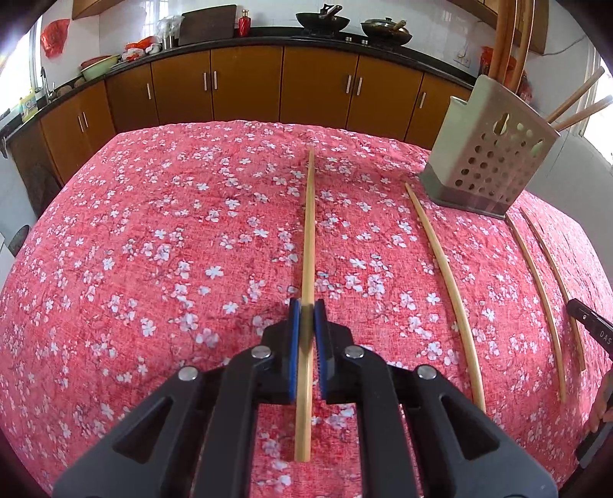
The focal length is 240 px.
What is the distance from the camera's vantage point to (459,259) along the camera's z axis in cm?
17.0

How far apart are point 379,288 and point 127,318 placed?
0.164 meters

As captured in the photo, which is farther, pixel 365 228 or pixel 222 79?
pixel 222 79

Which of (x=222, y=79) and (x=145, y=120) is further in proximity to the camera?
(x=145, y=120)

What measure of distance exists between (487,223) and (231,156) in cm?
29.9

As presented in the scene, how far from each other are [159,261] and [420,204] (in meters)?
0.233

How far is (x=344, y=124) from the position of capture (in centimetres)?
120.4

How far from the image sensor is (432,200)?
21.9 centimetres

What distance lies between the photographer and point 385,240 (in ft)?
0.573

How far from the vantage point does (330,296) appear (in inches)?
5.50

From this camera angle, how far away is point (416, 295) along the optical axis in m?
0.145

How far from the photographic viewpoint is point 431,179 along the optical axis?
220mm

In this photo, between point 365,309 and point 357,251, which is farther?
point 357,251

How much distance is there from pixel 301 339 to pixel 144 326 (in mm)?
94

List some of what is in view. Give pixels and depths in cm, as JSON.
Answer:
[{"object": "bamboo chopstick", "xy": [309, 230], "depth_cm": 16.7}, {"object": "perforated grey utensil holder", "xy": [490, 161], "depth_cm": 16.7}]

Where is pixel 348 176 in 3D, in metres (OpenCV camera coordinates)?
(0.042, -0.074, 0.224)

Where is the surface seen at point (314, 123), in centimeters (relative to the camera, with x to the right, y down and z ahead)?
(4.8, -71.9, 119.8)

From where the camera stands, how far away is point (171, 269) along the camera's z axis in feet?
0.451
